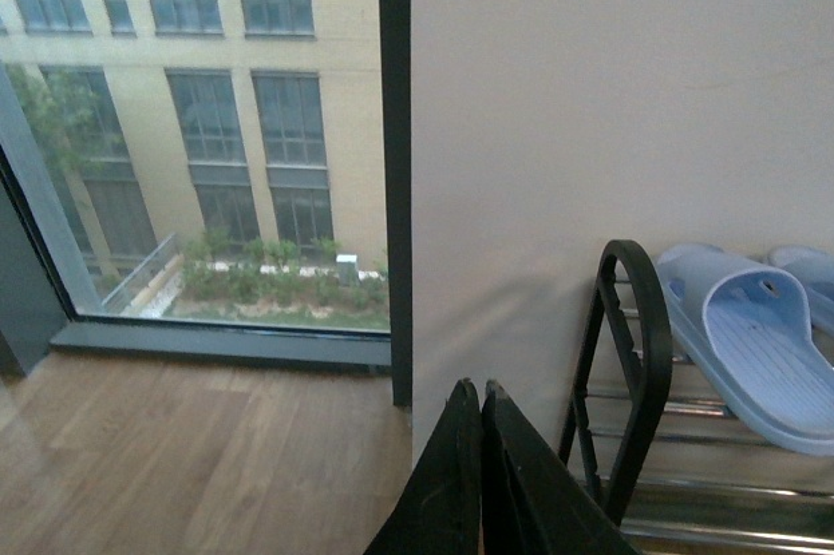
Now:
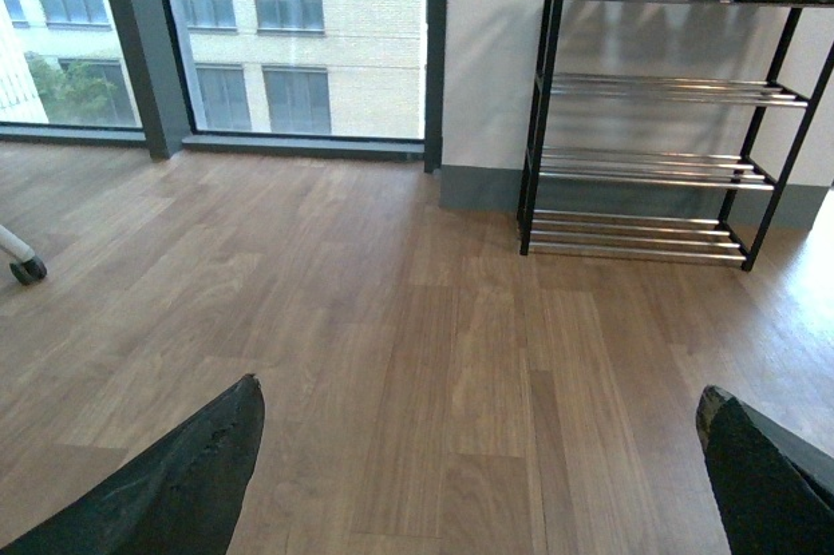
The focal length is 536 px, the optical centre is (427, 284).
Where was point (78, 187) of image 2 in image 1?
hidden
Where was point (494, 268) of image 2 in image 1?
hidden
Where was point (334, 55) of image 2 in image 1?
[322, 55]
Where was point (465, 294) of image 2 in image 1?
hidden
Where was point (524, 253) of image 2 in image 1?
hidden
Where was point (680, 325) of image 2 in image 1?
hidden
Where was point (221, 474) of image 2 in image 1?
on the gripper
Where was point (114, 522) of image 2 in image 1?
on the gripper
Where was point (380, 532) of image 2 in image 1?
out of view
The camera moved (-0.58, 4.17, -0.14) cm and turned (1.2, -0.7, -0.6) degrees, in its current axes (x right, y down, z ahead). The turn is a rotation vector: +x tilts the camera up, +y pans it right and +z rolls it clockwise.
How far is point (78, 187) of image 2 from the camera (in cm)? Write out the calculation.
In image 1: hidden, so can't triangulate
Depth by eye ~ 159.5 cm
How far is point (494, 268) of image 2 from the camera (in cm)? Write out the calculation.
In image 1: hidden, so can't triangulate
Depth by eye ~ 115.7 cm
